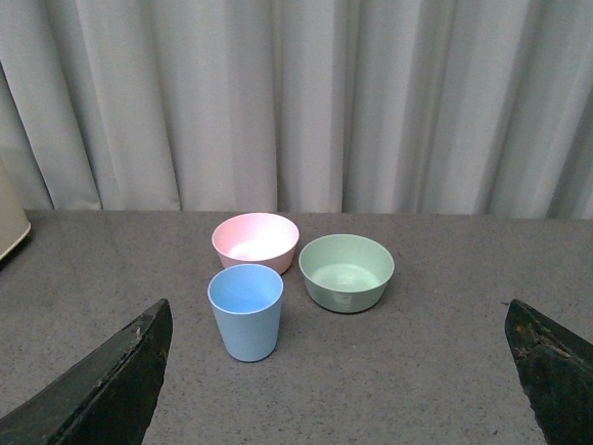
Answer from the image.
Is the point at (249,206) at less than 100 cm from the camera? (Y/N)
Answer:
Y.
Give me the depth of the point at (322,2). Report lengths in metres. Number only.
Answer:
0.542
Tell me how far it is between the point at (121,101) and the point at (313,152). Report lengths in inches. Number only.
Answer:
11.9
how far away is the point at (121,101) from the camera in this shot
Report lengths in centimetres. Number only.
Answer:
59.9
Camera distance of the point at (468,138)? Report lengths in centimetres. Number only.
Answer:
65.6
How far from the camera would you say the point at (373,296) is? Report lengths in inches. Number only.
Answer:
18.9
